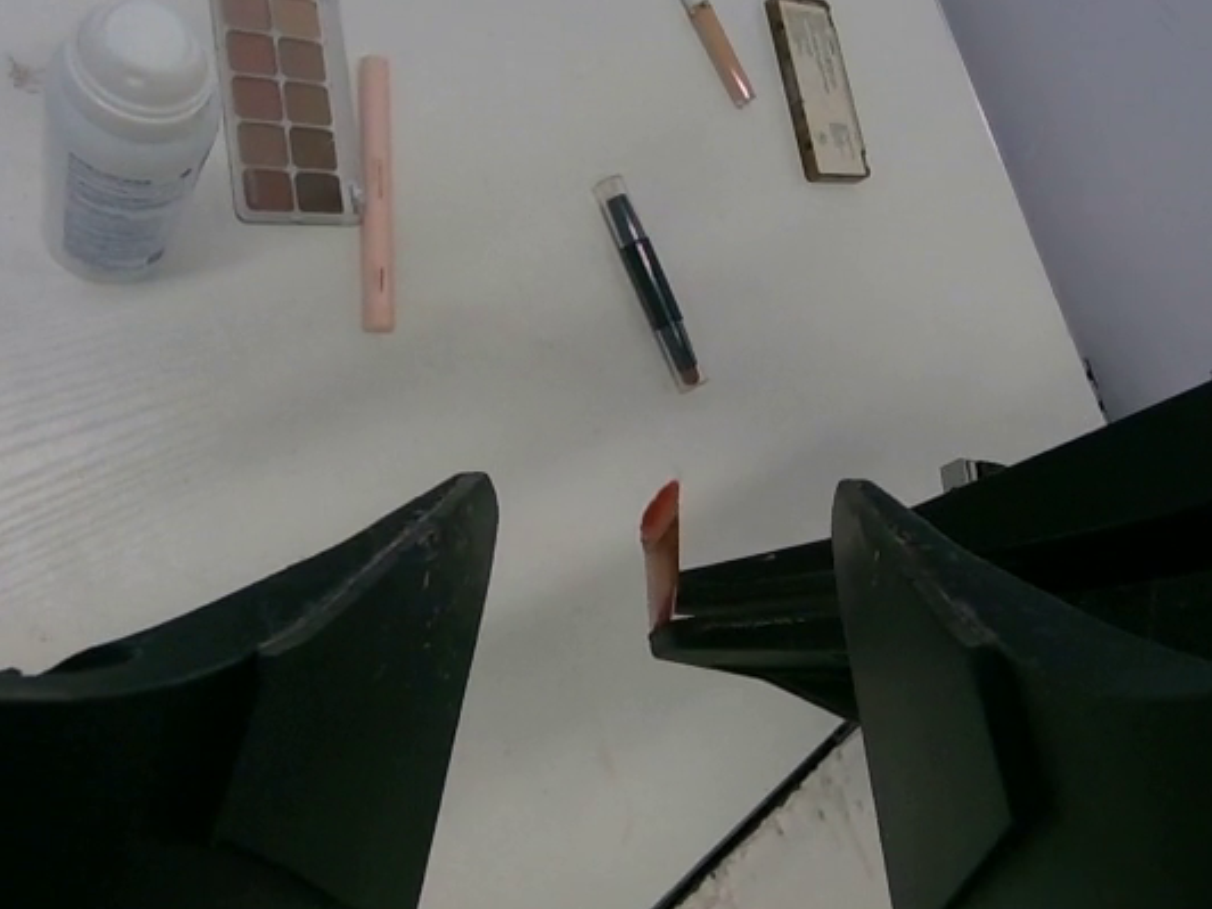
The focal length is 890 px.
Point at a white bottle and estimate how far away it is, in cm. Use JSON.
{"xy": [126, 140], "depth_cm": 23.5}
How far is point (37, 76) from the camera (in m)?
0.335
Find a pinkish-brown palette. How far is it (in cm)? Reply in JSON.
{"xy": [281, 78], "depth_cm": 38.7}
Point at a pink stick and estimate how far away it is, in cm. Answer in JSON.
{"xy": [377, 192], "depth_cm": 40.0}
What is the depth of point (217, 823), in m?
0.066
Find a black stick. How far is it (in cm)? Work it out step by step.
Location: (650, 281)
Edge pixels: (605, 178), (694, 388)
Size in the image = √((694 - 605)² + (388 - 178)²) = 228 px
Actual size ≈ 12.2 cm
Distance from the camera = focal length × actual size / size in the image = 890 × 12.2 / 228 = 47.6 cm
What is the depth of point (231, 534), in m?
0.347
